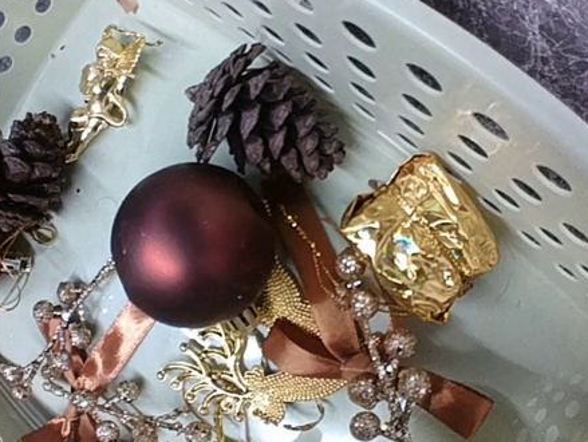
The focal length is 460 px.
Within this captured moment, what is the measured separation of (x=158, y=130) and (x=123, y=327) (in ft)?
0.241

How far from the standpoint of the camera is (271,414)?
5.79 inches

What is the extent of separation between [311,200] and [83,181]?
0.090 metres

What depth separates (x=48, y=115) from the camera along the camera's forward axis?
0.156 meters

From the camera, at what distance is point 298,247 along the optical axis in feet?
0.452

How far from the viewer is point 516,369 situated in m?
0.136

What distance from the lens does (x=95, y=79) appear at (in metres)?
0.160

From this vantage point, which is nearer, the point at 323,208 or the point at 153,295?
the point at 153,295

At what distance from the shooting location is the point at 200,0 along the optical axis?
5.13 inches

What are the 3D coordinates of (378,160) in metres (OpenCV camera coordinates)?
(0.027, -0.020, 0.146)

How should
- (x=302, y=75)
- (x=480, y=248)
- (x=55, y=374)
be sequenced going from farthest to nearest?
(x=55, y=374) → (x=302, y=75) → (x=480, y=248)

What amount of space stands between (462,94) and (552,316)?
0.325 feet

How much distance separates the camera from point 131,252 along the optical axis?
0.112m

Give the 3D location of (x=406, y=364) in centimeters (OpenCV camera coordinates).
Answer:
(3.7, 4.7, 14.2)

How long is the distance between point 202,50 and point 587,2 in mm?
146

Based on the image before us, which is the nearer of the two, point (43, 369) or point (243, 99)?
point (243, 99)

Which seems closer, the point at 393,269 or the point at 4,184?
the point at 393,269

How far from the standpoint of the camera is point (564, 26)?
137 mm

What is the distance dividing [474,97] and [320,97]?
0.078 meters

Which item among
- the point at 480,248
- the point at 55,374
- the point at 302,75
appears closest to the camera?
the point at 480,248

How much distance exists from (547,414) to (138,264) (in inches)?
5.55

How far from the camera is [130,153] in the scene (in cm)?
16.2

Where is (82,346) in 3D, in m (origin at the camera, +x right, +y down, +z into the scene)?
(-0.081, 0.047, 0.157)
